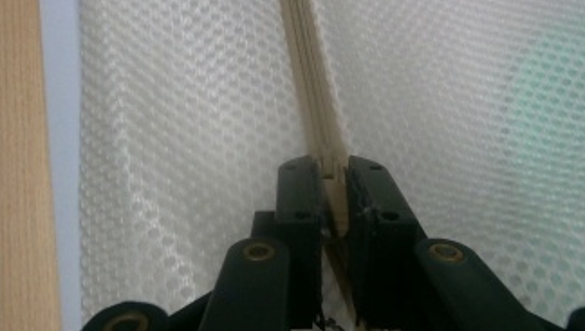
Is point (181, 317) at a shallower depth than point (125, 109)? Answer yes or no.
Yes
The zipper at (306, 56) — depth in millimetres?
123
camera distance: point (455, 35) less than point (280, 219)? Answer yes or no.
No
distance from point (181, 317) to the zipper at (306, 56) in millimetres?
87
So how far away from us is point (549, 125) in this picture in millimetres?
136
Point (177, 259) is how far from the camera in millimetres?
96
If I'm looking through this camera, how far away is point (44, 105) in millimetres?
142
